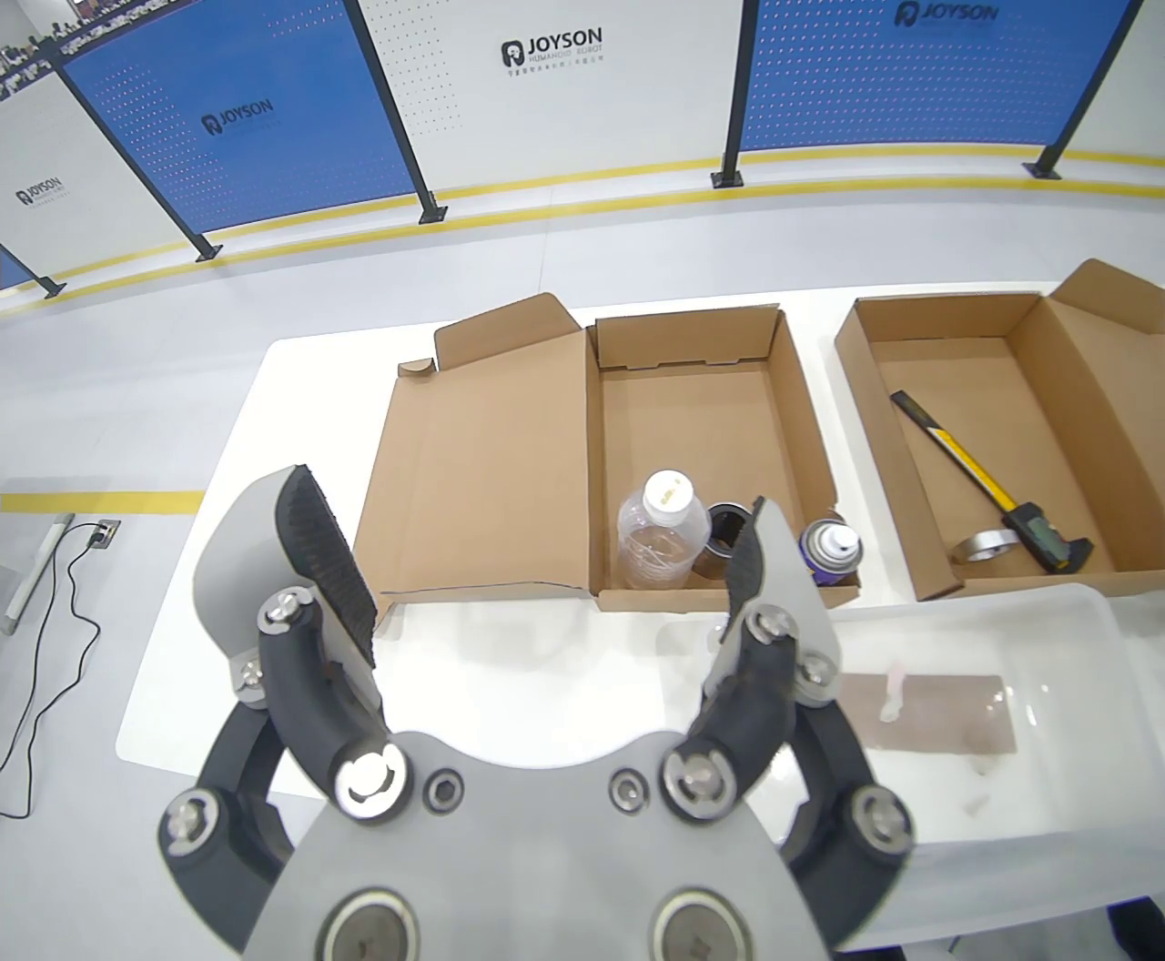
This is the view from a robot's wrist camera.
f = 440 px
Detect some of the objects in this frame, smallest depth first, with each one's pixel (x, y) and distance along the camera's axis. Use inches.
- clear plastic bottle: [663, 527], 11.4 in
- purple spray can: [831, 550], 12.4 in
- silver tape roll: [981, 546], 14.0 in
- cardboard box: [506, 461], 18.3 in

